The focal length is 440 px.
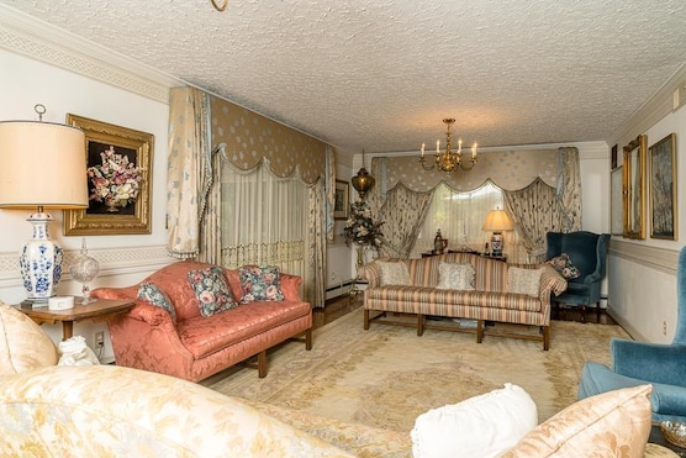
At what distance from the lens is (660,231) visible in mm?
3986

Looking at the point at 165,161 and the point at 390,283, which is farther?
the point at 390,283

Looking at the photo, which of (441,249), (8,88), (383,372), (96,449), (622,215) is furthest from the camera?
(441,249)

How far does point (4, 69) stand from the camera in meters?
2.70

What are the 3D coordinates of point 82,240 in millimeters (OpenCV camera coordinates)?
(-1879, 81, 3184)

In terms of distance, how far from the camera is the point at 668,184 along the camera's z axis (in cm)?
381

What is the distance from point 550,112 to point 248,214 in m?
3.53

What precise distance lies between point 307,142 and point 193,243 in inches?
106

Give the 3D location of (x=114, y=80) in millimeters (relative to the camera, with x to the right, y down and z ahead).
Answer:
(-1745, -1129, 3378)

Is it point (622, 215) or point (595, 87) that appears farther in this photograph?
point (622, 215)

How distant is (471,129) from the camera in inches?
221

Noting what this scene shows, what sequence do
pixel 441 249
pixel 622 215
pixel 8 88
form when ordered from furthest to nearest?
pixel 441 249 > pixel 622 215 > pixel 8 88

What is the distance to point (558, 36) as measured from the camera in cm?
289

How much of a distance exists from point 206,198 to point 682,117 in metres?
4.14

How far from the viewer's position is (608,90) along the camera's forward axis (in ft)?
13.2

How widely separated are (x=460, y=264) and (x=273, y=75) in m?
2.94

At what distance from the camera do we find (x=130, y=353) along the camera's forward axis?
2963mm

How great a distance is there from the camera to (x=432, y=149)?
703cm

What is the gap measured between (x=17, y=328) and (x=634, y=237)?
17.6 ft

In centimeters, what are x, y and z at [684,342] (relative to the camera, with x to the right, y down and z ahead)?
(177, 59, 226)

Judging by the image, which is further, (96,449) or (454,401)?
(454,401)

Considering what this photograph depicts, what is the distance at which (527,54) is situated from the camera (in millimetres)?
3201

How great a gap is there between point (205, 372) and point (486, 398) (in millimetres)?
2283
